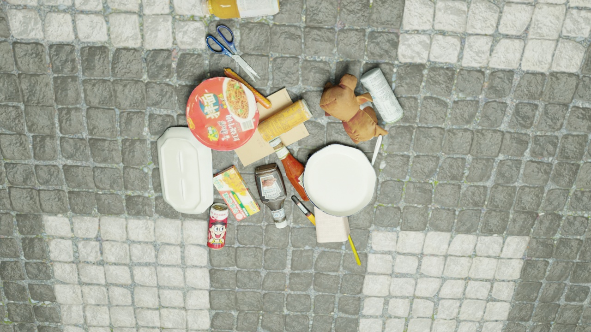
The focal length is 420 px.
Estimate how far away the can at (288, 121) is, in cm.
113.5
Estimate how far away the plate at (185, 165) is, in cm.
119.7
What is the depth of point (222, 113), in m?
1.093
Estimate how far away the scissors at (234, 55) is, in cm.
110.9
